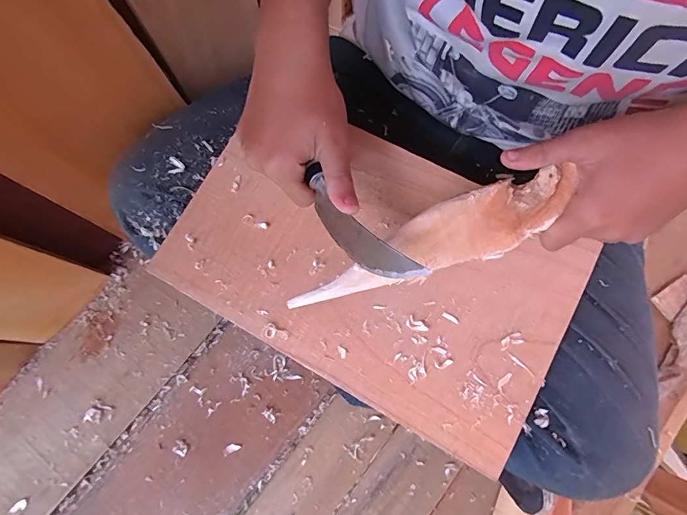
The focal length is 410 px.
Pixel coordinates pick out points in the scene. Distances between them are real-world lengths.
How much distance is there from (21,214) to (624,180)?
0.551m

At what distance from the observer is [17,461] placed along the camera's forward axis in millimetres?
510

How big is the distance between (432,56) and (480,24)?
0.074 m

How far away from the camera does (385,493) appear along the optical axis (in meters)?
0.510

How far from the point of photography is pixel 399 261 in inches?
9.78

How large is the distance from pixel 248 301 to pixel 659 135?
12.31 inches

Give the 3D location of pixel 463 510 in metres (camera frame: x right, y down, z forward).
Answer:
(0.148, 0.311, 0.502)

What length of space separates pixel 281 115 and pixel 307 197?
0.062m

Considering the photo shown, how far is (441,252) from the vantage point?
294 mm

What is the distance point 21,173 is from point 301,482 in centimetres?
45.8

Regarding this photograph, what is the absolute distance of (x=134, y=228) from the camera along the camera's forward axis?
1.272ft

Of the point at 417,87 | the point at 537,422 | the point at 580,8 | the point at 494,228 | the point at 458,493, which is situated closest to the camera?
the point at 580,8

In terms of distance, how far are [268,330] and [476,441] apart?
0.599ft

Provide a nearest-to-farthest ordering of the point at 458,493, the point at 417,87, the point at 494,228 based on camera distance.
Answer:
the point at 494,228, the point at 417,87, the point at 458,493

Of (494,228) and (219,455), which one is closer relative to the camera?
(494,228)

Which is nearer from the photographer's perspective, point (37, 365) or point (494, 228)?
point (494, 228)

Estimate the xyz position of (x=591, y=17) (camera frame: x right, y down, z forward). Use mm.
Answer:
(143, -138, 236)

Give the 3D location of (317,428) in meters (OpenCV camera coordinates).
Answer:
(-0.033, 0.218, 0.520)

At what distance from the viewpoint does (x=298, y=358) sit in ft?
1.092

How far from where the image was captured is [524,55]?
0.978 ft

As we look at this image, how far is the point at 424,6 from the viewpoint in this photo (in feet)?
1.084

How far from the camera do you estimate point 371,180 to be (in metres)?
0.360
